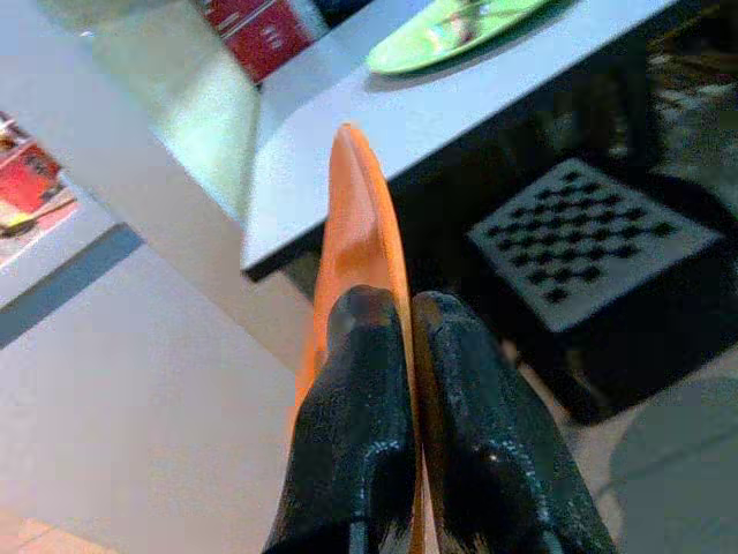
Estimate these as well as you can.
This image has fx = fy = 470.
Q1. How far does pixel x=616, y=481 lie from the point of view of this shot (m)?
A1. 0.796 m

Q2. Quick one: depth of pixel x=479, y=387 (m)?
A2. 0.065 m

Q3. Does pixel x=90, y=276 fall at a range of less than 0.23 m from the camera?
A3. No

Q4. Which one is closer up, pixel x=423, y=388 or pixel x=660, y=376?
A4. Pixel x=423, y=388

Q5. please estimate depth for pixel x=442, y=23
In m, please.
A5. 0.492 m

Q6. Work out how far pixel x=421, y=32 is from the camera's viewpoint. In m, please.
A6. 0.505 m

